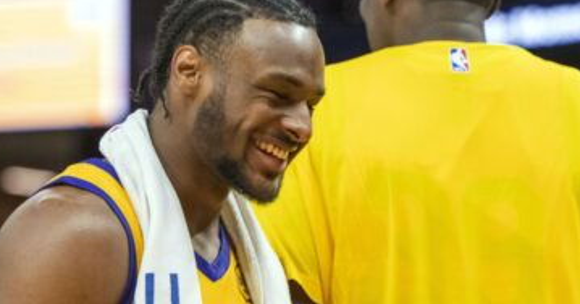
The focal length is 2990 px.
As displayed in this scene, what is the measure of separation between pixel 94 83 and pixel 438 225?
1131 inches

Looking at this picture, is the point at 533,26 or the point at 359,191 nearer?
the point at 359,191

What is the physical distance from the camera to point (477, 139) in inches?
231

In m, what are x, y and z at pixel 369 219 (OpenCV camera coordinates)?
(0.15, 0.13, 5.79)

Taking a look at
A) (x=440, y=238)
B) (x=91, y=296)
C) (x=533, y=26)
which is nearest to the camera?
(x=91, y=296)

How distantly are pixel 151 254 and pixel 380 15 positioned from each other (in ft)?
5.14

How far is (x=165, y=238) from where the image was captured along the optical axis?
4964 mm

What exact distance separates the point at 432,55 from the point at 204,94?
3.32 ft

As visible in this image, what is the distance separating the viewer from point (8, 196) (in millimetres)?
41616

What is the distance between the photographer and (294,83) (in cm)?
507

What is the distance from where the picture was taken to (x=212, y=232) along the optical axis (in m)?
5.46

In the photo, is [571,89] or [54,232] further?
[571,89]

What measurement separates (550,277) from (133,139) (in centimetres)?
98

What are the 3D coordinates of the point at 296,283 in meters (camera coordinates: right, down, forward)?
(0.01, 0.26, 5.83)

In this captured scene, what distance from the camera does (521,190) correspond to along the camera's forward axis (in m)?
5.82

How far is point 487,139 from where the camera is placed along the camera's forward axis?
588cm

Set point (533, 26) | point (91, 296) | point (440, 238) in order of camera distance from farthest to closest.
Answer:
point (533, 26) > point (440, 238) > point (91, 296)

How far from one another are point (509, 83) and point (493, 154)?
205 mm

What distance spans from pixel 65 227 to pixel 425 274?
123cm

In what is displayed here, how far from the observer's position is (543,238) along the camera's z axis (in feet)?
19.0

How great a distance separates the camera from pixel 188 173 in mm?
5273

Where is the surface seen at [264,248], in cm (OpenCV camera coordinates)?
(-5, 18, 555)
